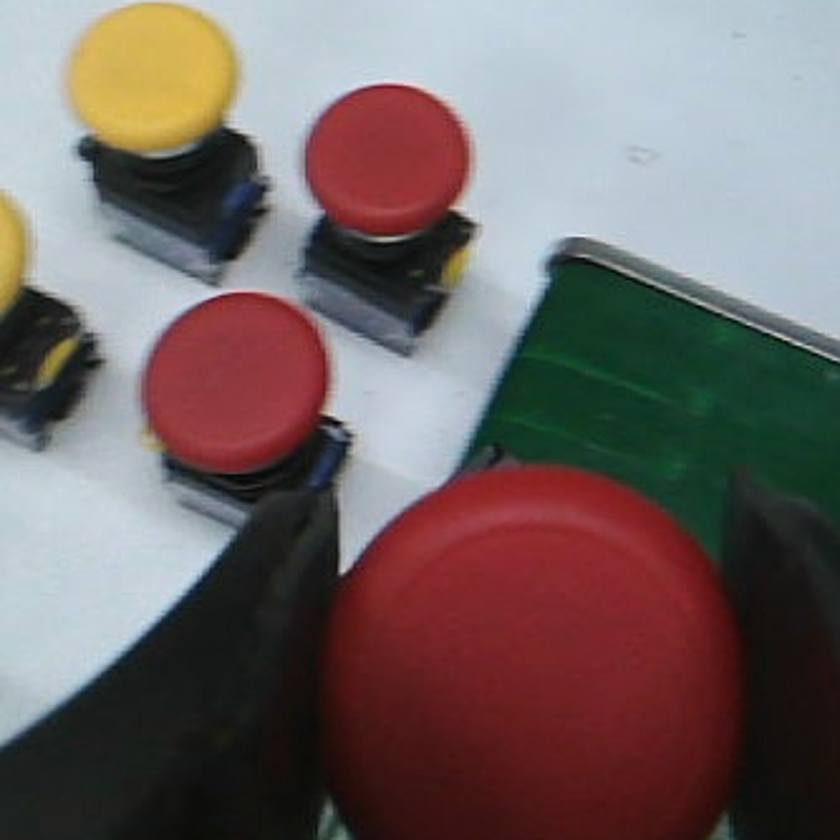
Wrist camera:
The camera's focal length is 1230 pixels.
### I need the width of the yellow button at pixel <152, 79>. In cm, please.
The yellow button at pixel <152, 79>: about 3.5 centimetres.

### Work out how far the yellow button at pixel <152, 79> is from the red button at pixel <533, 664>. In cm, please.
roughly 20.4 centimetres

### How much distance separates the camera from the red button at pixel <533, 664> in cm?
That's 10.2 centimetres.

